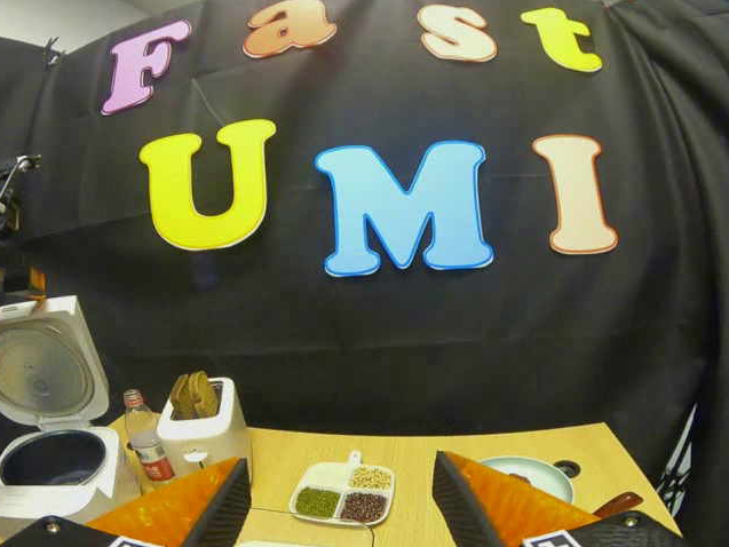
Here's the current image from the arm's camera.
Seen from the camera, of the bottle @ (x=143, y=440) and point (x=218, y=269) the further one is point (x=218, y=269).
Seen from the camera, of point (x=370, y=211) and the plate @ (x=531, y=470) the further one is point (x=370, y=211).
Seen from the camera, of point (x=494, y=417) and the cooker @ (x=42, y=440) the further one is point (x=494, y=417).
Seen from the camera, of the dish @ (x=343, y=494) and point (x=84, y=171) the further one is point (x=84, y=171).
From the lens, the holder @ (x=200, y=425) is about 45 centimetres away.
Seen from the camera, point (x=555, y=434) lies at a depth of 59 centimetres.
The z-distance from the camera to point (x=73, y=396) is 41 centimetres.
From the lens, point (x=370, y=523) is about 40 centimetres away.
